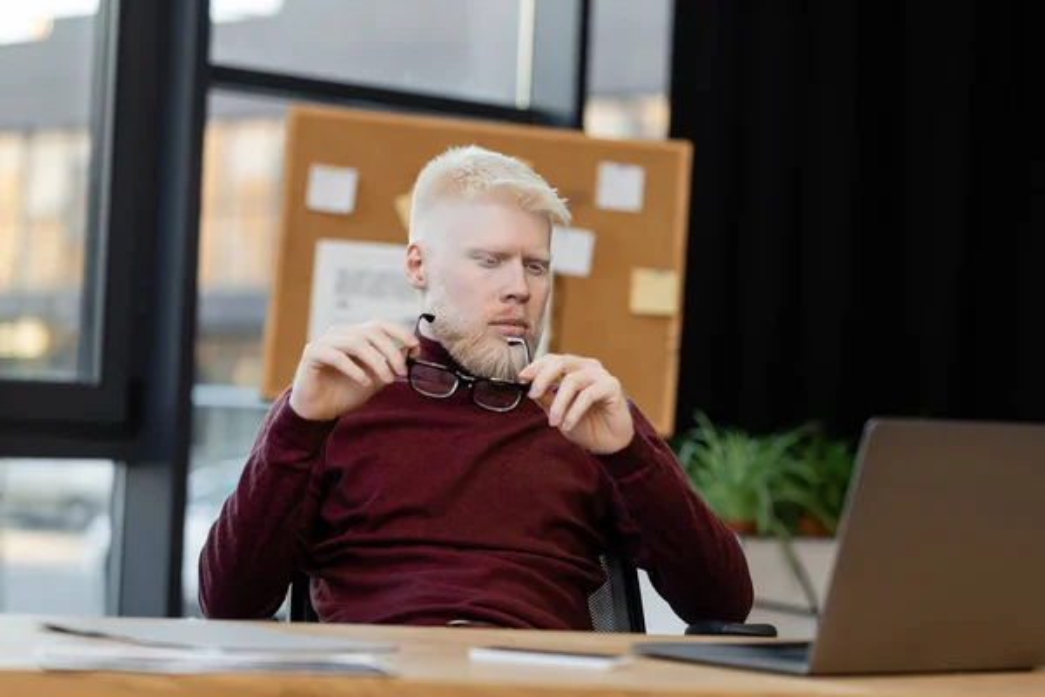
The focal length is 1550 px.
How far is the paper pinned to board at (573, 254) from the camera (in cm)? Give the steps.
Opposite edges: (573, 227), (573, 276)
Actual size ≈ 11.7 cm
Size in the image = 276 - 227 = 49 px
Depth = focal length × actual size / size in the image = 1550 × 11.7 / 49 = 370.1 cm
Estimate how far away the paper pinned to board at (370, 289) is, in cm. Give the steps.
Opposite edges: (310, 296), (419, 296)
Actual size ≈ 25.4 cm
Size in the image = 419 - 310 = 109 px
Depth = focal length × actual size / size in the image = 1550 × 25.4 / 109 = 361.2 cm
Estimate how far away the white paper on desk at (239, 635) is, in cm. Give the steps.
Opposite edges: (41, 630), (373, 641)
Actual size ≈ 24.6 cm
Size in the image = √((373 - 41)² + (641 - 630)²) = 332 px
Depth = focal length × actual size / size in the image = 1550 × 24.6 / 332 = 114.8 cm
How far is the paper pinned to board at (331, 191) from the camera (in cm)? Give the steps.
Opposite edges: (306, 186), (356, 192)
Actual size ≈ 11.6 cm
Size in the image = √((356 - 306)² + (192 - 186)²) = 50 px
Depth = focal length × actual size / size in the image = 1550 × 11.6 / 50 = 359.6 cm
